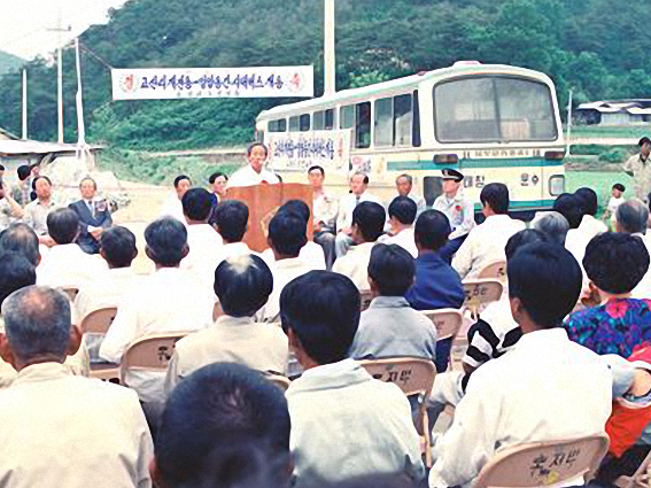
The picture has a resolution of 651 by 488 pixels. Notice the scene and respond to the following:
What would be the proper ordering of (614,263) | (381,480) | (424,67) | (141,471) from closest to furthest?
(381,480)
(141,471)
(614,263)
(424,67)

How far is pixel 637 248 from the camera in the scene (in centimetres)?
333

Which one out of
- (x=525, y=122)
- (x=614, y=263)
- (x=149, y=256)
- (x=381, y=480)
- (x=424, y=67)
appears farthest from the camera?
(x=424, y=67)

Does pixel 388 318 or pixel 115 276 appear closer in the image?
pixel 388 318

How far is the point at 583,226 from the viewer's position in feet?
21.2

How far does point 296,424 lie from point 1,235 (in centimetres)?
287

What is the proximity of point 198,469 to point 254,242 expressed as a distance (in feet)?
19.4

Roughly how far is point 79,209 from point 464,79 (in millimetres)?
4964

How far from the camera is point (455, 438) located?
2.65 meters

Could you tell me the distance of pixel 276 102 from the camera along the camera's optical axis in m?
36.4

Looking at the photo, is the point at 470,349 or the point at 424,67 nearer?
the point at 470,349

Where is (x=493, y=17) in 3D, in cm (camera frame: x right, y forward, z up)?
(613, 3365, 828)

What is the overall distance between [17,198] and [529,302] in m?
11.6

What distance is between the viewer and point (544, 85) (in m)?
11.4

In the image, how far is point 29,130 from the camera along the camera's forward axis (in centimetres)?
4264

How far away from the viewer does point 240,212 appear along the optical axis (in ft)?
17.6

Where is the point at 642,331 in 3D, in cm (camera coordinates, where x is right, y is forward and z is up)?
(112, 326, -31)

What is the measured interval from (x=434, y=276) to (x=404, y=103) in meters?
6.82

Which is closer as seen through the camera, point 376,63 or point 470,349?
point 470,349

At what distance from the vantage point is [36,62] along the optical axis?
4508 cm

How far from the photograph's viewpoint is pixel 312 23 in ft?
129

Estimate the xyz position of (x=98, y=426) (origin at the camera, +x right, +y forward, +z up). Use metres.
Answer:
(-0.57, 2.25, -0.46)

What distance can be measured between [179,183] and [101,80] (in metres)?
34.6
